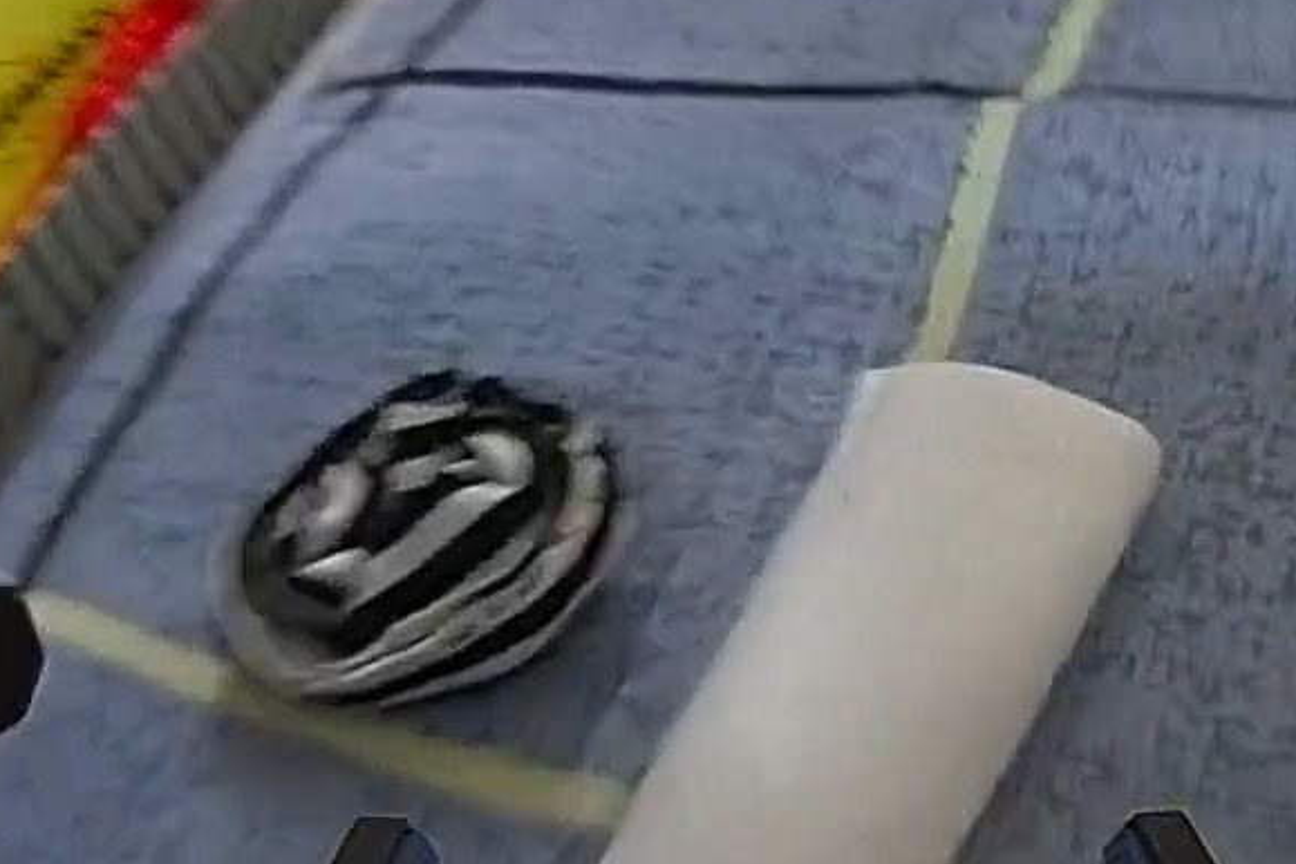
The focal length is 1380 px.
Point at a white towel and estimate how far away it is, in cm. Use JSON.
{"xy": [896, 648], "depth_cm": 17.1}
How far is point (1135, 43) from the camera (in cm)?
26.0
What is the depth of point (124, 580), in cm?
24.3
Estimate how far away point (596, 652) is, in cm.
20.4
